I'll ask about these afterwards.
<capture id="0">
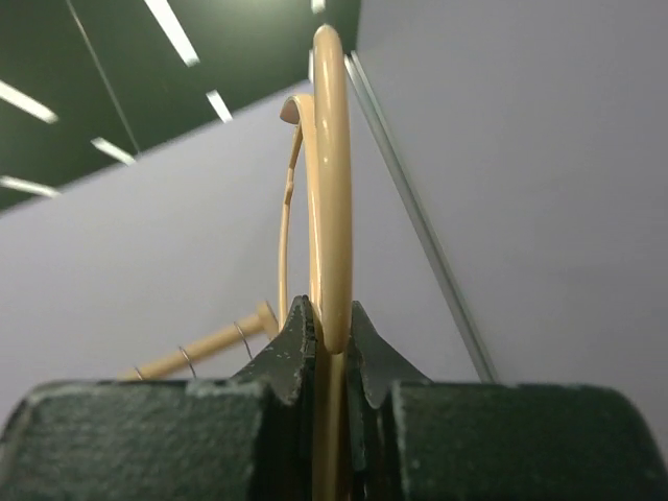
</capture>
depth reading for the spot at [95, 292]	30.5 inches
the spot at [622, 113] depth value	11.5 inches
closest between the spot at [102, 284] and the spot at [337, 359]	The spot at [337, 359]
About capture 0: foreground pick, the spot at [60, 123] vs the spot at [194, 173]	The spot at [194, 173]
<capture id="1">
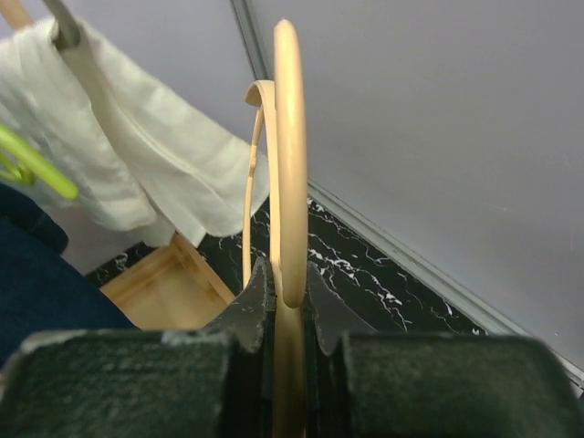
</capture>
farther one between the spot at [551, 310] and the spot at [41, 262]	The spot at [551, 310]
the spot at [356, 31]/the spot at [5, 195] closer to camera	The spot at [5, 195]
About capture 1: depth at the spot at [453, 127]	16.1 inches
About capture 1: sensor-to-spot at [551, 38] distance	11.1 inches
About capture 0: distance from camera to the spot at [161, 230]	30.9 inches
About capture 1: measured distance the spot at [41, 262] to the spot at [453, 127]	16.6 inches
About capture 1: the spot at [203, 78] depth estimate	26.5 inches
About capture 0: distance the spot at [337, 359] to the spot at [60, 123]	82.0 inches
